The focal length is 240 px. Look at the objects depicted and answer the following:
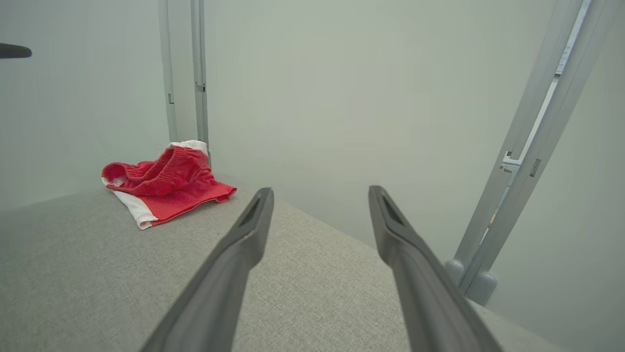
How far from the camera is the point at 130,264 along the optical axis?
0.839 feet

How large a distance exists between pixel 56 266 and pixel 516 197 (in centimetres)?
69.9

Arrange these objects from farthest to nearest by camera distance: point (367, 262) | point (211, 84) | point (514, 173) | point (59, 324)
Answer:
1. point (211, 84)
2. point (514, 173)
3. point (367, 262)
4. point (59, 324)

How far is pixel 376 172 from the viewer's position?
1.978ft

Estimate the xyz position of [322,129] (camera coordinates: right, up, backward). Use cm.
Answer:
(2.8, 12.5, -66.8)

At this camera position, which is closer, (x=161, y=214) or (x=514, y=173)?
(x=161, y=214)

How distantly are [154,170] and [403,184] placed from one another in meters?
0.504

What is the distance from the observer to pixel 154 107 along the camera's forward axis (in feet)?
2.783

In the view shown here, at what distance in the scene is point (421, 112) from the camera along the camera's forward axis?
509mm

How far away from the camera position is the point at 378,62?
53.6 cm

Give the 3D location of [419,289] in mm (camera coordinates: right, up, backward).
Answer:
(29, -31, -65)

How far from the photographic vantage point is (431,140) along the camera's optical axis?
1.676 ft

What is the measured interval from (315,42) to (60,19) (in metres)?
0.679

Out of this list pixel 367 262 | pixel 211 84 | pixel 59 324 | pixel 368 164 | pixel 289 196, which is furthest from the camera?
pixel 211 84

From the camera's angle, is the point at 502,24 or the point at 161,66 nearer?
the point at 502,24

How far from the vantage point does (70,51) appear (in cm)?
62.7

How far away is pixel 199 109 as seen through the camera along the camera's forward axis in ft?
3.202

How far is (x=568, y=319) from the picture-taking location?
0.439 meters

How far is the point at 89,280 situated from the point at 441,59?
2.052ft

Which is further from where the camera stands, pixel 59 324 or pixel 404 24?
pixel 404 24

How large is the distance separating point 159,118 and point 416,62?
33.94 inches

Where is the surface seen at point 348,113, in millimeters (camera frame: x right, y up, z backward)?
(93, 156, -611)

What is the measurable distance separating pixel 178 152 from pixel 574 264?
2.329 feet
